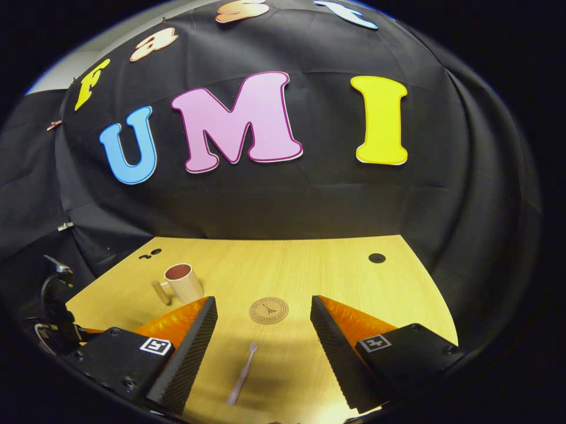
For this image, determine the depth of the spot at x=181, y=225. The depth is 71.9 cm.
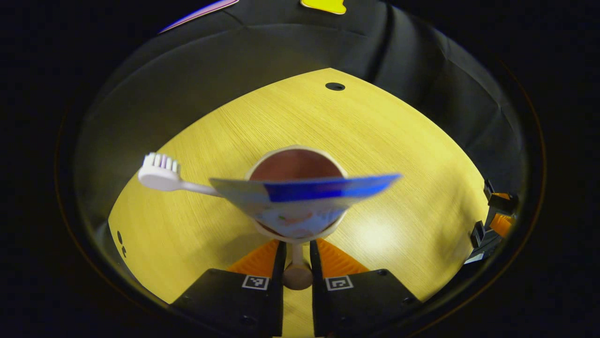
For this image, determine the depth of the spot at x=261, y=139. The depth is 26.1 cm.
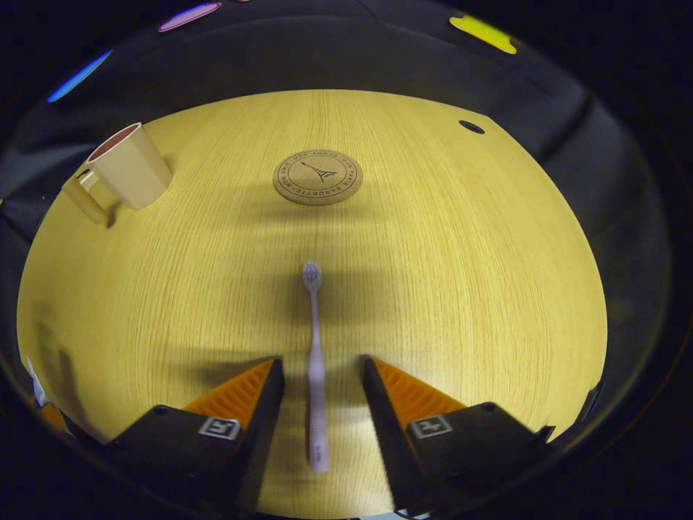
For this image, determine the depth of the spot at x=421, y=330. The depth is 16.5 cm.
